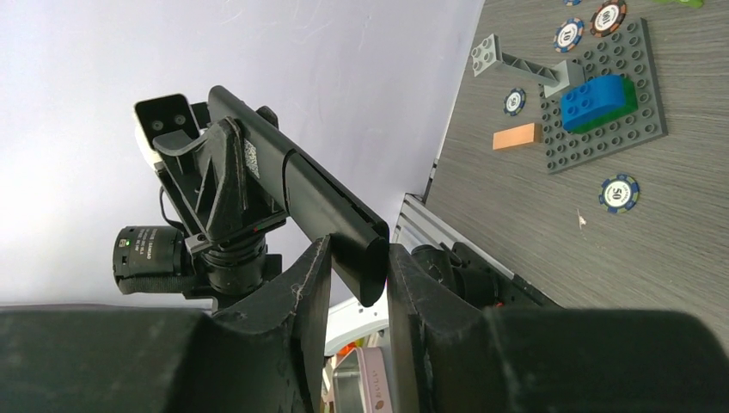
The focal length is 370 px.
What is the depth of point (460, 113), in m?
0.65
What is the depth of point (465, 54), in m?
0.70
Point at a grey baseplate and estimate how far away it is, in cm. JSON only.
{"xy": [621, 56], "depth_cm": 38.2}
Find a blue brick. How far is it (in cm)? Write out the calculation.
Location: (593, 99)
Edges: (584, 83), (599, 117)
Size in the image = √((599 - 584)² + (117 - 83)²) = 37 px
Real size ≈ 3.7 cm
Distance from the camera = focal length · real size / size in the image = 370 · 3.7 / 37 = 37.0 cm
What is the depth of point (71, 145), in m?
0.56
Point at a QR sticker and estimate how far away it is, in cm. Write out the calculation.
Location: (251, 158)
Edges: (248, 141), (253, 174)
Size in the image = √((253 - 248)² + (174 - 141)²) = 33 px
Real size ≈ 1.8 cm
Distance from the camera = focal length · real size / size in the image = 370 · 1.8 / 33 = 20.2 cm
